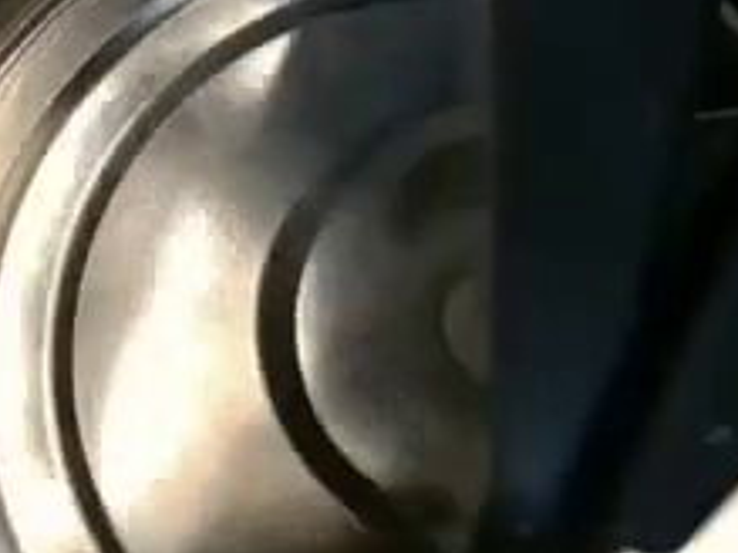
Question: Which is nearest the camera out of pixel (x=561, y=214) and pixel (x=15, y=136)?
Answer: pixel (x=561, y=214)

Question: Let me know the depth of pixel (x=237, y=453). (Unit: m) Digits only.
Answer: 0.072

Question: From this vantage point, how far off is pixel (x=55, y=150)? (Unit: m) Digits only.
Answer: 0.076

